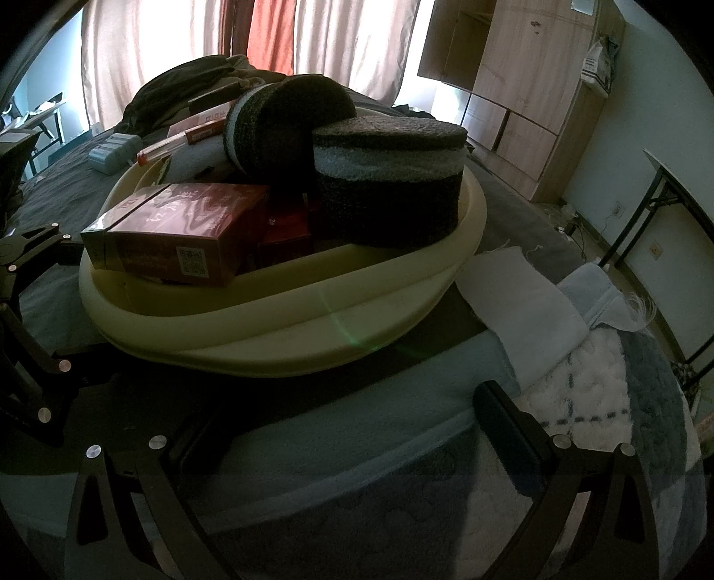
Prompt: Checking: how far is the surface at x=197, y=239 from my camera right now?
Response: 0.076 m

Prompt: Give me the depth of the surface at x=278, y=323.
Response: 0.075 m

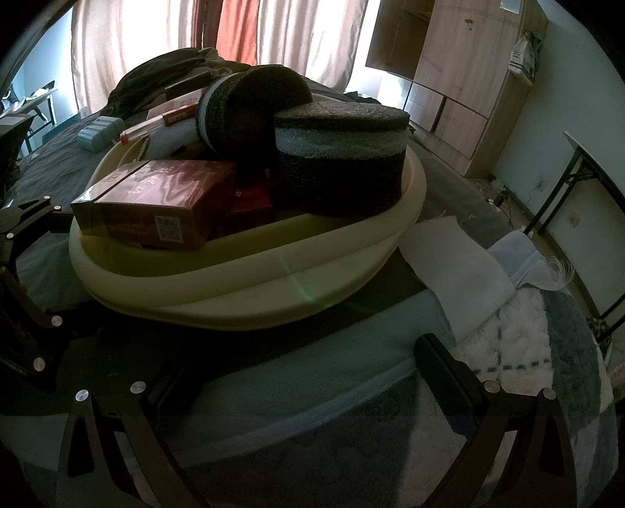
Prompt: Checking: how far is the surface at x=134, y=256 from my camera right now?
Response: 0.088 m

Prompt: Give me the depth of the surface at x=325, y=389.
Response: 0.093 m

